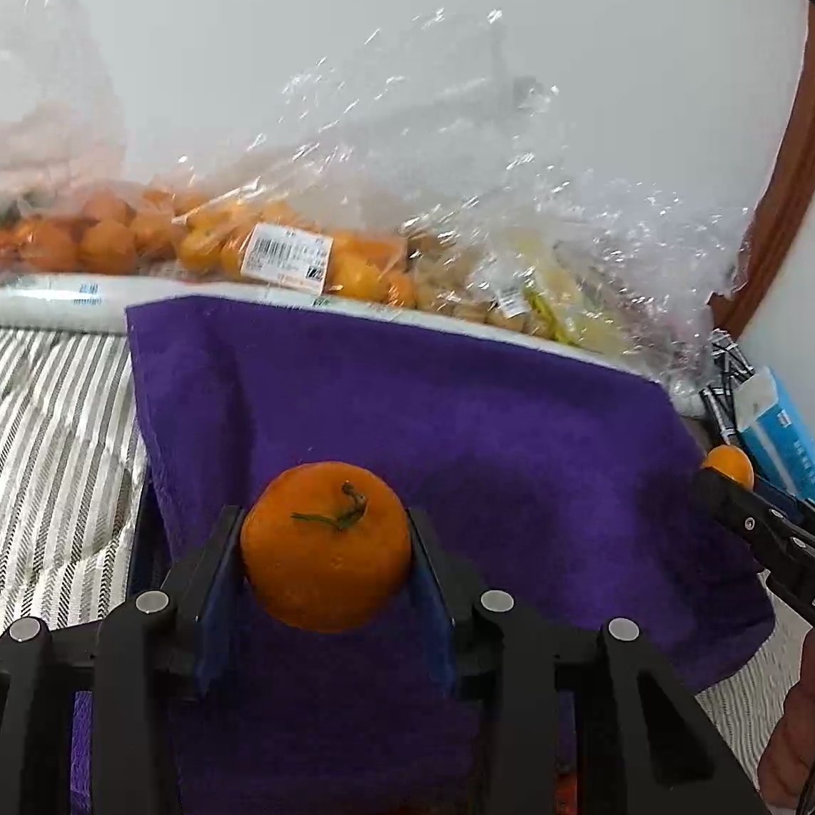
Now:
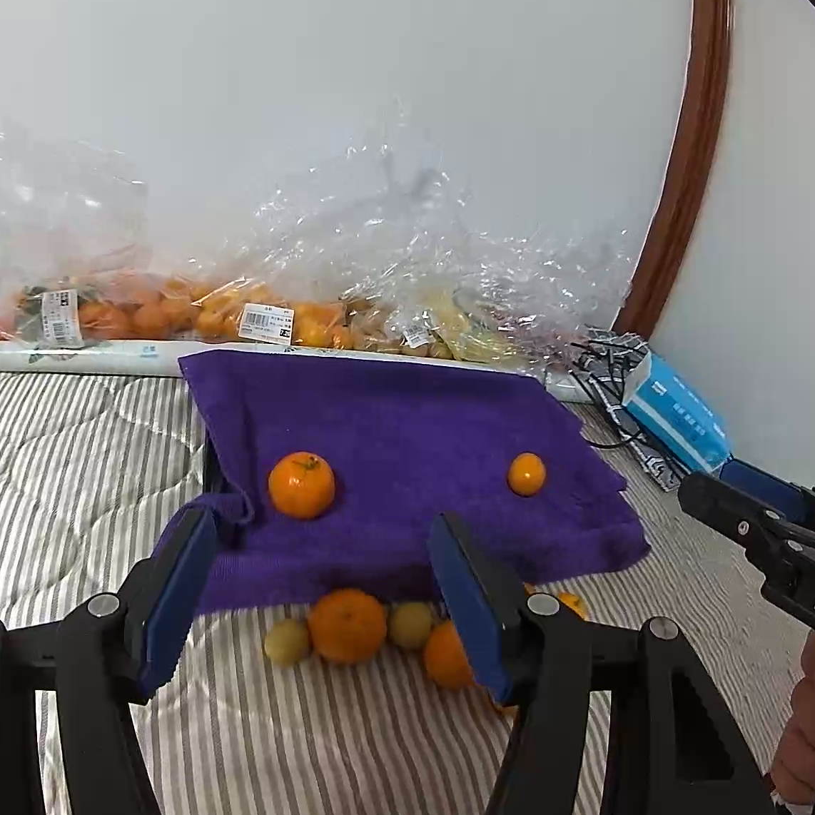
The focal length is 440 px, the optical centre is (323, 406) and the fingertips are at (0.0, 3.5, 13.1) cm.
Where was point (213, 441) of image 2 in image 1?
[152, 467]
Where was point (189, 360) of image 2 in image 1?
[144, 312]
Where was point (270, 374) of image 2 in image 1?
[284, 341]
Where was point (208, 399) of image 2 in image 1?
[163, 382]
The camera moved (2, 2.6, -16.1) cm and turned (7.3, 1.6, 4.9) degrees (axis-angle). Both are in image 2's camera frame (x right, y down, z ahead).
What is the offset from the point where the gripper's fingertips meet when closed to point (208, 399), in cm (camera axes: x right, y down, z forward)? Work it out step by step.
Same point in image 1: (163, 382)
Lens distortion: small
Corrected for the turn = (163, 382) rotated by (-7.3, -1.6, -4.9) degrees = (149, 453)
Disparity in x = 149 - 208 = -59 px
Pixels from centre = 149 - 323 = -174 px
Depth = (focal length * move right - pixels from centre * move ahead) / disparity = (440 * 2 - (-174) * (-16.1)) / (-59) = (880 - 2801.4) / (-59) = -1921.4 / (-59) = 32.6 cm
Right of the camera: about -8.7 cm
Down from the camera: about -0.6 cm
Offset = (right, down, depth) - fingertips = (-8.7, -0.6, 32.6) - (0.0, 3.5, 13.1) = (-8.7, -4.1, 19.5) cm
Between the fingers? no
